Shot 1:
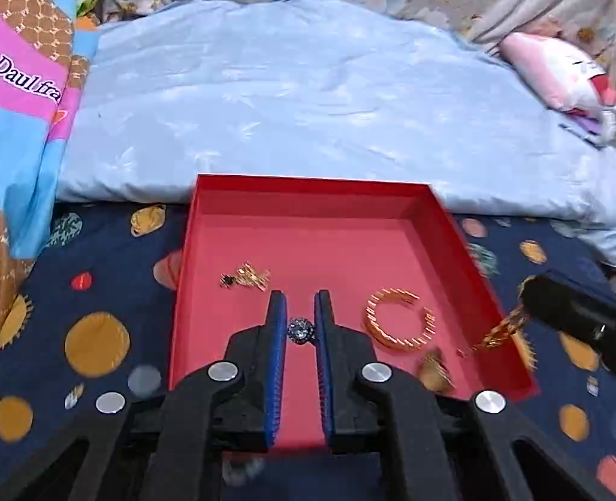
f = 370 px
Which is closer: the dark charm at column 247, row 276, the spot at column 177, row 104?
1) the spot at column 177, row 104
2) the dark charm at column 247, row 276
2
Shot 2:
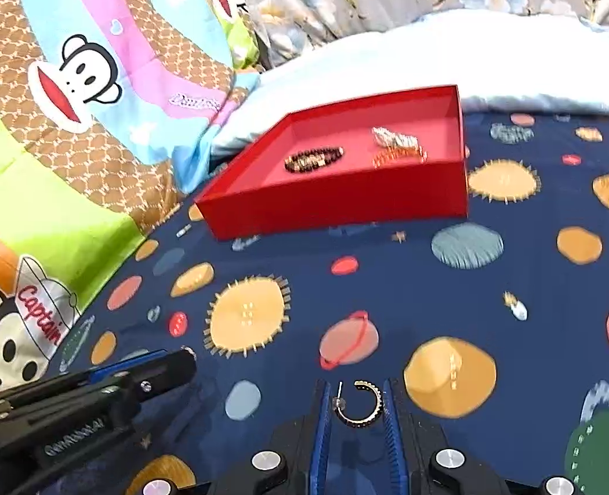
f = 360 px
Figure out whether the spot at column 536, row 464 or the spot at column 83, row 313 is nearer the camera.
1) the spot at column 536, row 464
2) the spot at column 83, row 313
1
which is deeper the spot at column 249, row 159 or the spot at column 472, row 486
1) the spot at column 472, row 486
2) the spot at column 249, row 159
2
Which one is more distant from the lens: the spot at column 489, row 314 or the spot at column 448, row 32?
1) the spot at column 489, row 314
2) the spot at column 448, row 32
2
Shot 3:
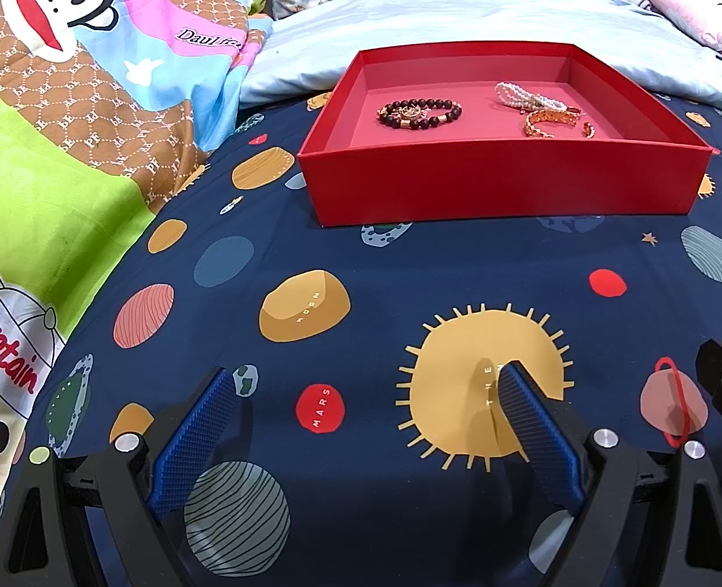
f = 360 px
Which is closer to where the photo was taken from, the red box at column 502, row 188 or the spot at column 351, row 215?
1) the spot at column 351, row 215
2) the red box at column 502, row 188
2
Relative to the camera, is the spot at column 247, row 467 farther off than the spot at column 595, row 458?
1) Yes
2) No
1
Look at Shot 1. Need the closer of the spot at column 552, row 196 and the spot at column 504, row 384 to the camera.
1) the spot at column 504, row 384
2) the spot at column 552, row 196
1
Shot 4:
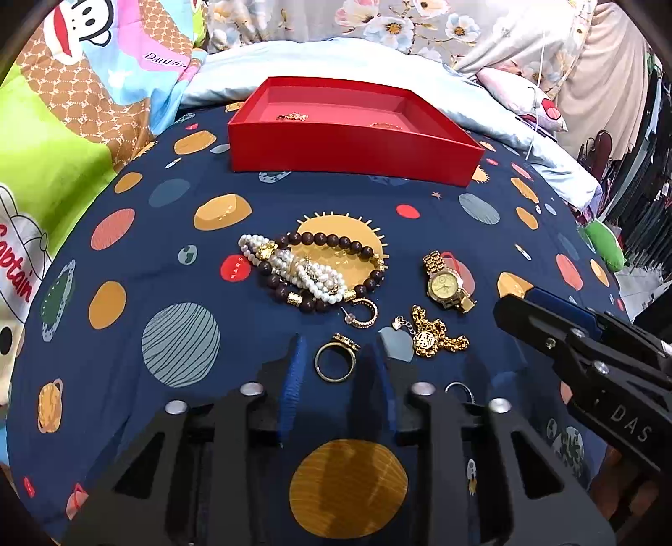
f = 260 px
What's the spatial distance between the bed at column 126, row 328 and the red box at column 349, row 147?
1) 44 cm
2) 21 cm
2
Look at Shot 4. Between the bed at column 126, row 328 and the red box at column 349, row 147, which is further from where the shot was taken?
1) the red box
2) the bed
1
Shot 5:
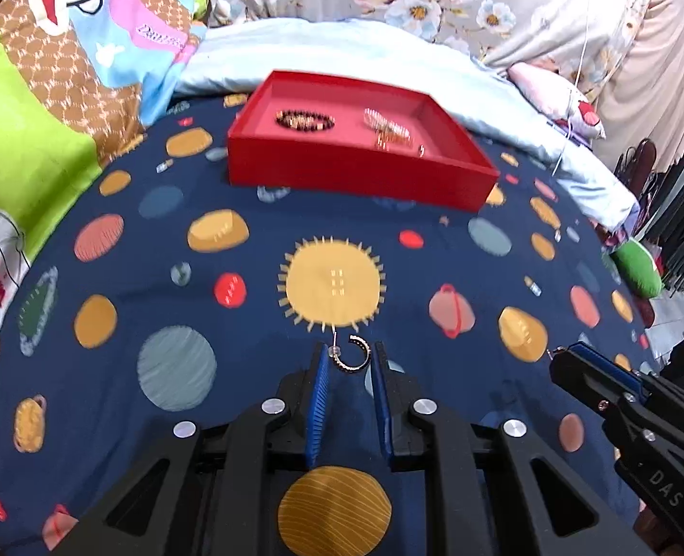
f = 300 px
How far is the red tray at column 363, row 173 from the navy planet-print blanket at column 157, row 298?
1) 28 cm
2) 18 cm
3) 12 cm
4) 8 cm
2
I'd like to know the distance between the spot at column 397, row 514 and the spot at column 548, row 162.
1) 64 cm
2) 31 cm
1
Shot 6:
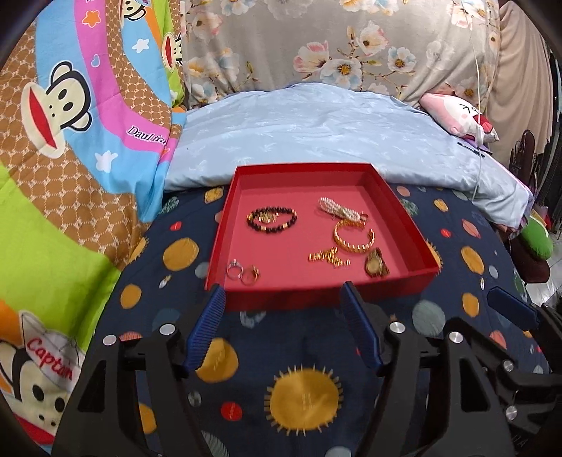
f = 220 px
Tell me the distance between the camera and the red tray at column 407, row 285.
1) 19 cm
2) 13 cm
1
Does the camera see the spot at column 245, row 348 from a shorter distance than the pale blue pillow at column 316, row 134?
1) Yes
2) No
1
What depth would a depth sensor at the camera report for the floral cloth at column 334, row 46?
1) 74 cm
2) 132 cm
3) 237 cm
1
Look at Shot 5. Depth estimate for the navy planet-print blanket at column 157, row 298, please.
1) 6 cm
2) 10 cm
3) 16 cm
3
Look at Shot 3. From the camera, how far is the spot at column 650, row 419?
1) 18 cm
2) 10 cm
2
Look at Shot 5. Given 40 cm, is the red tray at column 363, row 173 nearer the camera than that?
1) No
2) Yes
2
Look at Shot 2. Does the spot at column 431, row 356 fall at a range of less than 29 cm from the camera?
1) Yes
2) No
1
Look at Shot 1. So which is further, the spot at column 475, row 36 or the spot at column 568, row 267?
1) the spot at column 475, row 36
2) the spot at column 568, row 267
1
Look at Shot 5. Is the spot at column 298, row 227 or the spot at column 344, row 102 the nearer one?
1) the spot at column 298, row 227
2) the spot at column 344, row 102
1
